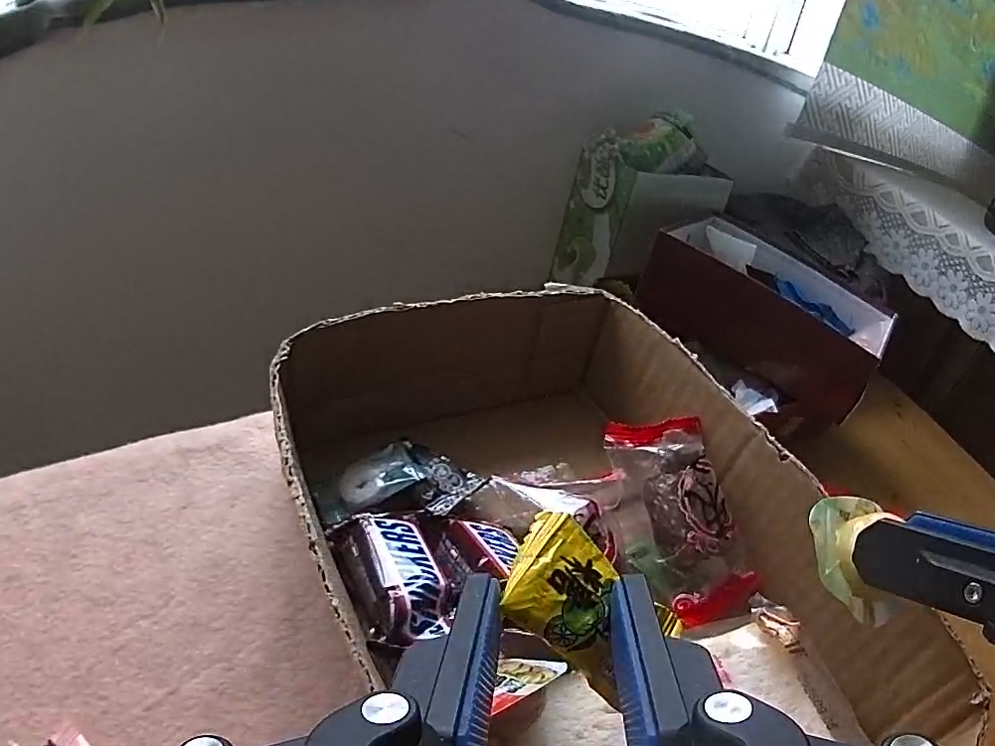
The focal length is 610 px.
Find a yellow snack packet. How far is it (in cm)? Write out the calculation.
Position in the image: (559, 583)
Edges: (550, 645), (612, 565)
Size in pixels = sqrt((612 - 550)^2 + (645 - 565)^2) = 101 px
Actual size ≈ 2.2 cm
Distance = focal length * actual size / size in pixels = 610 * 2.2 / 101 = 13.3 cm
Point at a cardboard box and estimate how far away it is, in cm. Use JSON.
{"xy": [697, 292], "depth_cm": 71.1}
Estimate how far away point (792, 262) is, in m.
0.786
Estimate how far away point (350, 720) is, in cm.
7.6
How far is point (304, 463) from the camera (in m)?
0.248
